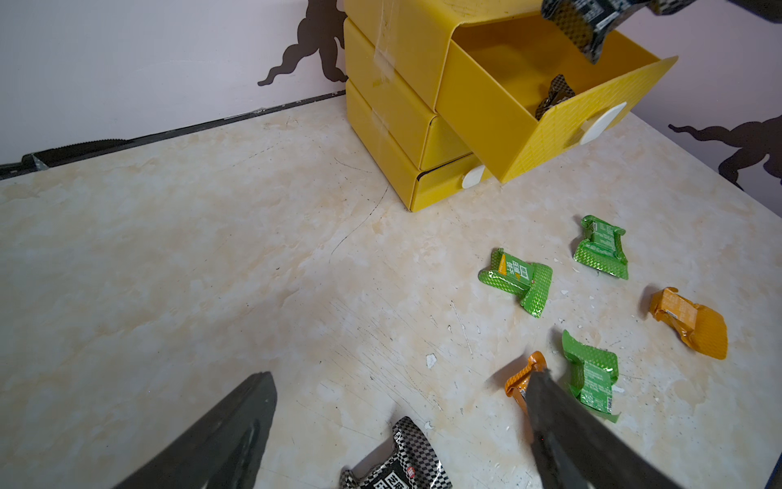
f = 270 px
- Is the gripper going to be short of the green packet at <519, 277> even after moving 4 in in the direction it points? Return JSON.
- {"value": true}
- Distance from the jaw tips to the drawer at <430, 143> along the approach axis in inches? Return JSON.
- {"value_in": 9.3}
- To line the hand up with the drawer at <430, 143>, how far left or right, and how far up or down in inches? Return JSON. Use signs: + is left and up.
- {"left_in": -1.5, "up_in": 1.5}
